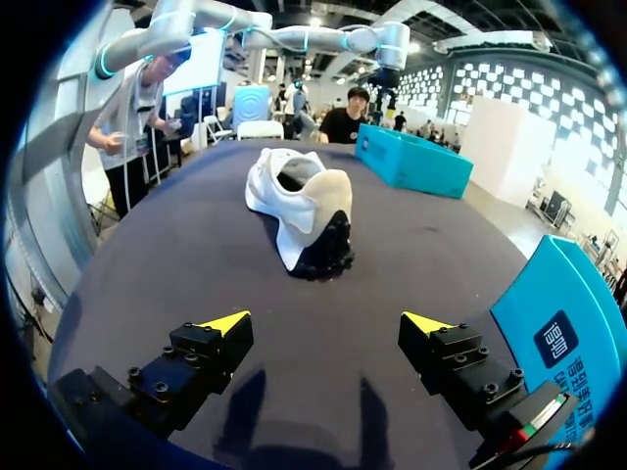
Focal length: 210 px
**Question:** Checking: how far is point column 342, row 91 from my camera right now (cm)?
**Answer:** Looks like 540.7 cm.

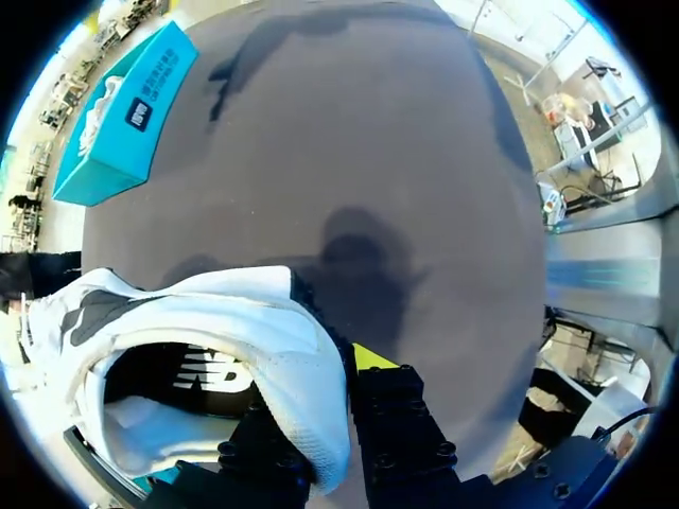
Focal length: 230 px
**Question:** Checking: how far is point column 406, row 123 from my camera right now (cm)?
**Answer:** Looks like 24.9 cm.

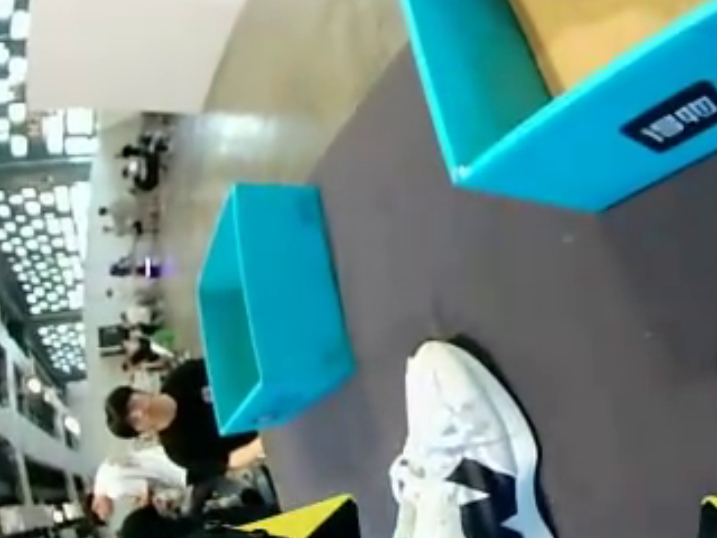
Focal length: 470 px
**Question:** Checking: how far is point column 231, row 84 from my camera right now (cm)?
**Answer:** Looks like 481.7 cm.

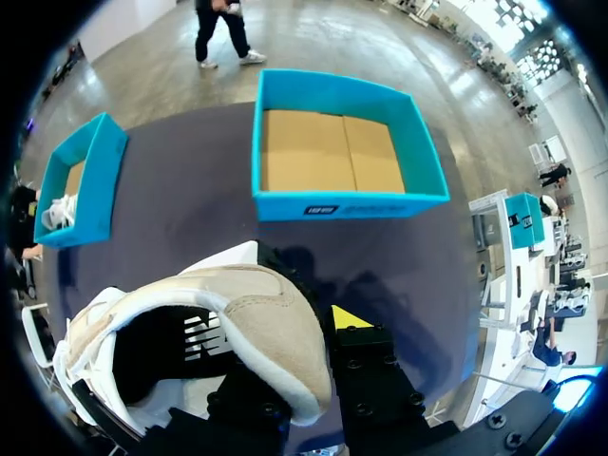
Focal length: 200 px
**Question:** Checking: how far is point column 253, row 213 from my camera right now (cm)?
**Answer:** Looks like 38.8 cm.

